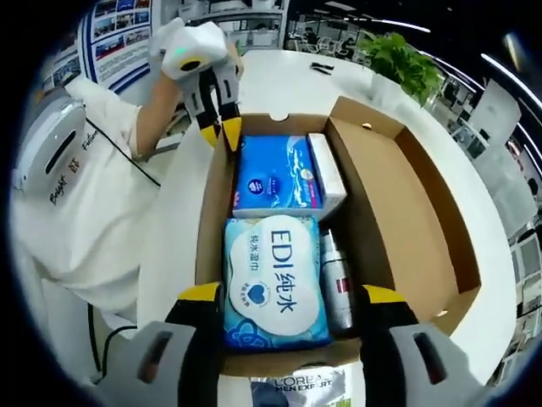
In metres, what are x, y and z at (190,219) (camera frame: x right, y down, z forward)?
(-0.139, 0.018, 0.231)

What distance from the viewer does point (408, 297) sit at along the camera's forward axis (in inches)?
4.45

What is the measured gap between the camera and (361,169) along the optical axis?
0.18 metres

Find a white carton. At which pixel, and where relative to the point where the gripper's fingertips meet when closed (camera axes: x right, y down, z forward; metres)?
(326,176), offset (0.036, -0.091, 0.077)

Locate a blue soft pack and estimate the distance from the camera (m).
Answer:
[275, 176], 0.204 m

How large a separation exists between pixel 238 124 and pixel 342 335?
27.8 centimetres

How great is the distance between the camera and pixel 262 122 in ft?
0.78

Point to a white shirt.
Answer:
(76, 212)

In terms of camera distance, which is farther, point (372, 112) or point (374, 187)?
point (372, 112)

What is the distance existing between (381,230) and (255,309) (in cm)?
12.7

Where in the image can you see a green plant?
(398, 55)

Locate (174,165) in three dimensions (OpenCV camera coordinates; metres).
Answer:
(-0.210, -0.077, 0.283)

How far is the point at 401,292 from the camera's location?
0.374 ft

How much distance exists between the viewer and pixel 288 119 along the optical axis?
0.24 m

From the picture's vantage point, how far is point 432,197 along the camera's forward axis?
0.688 feet

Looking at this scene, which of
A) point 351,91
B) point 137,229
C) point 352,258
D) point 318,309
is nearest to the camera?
point 318,309

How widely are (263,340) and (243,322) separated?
2.4cm

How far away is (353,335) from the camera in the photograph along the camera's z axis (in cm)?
14.0

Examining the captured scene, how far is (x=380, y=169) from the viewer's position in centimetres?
20.2

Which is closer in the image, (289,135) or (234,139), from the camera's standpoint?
(234,139)

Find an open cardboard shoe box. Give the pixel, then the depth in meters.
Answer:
(212, 222), 0.161 meters

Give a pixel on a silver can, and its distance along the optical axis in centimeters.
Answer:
[337,284], 17.2 centimeters

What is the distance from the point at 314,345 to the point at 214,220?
0.15 metres
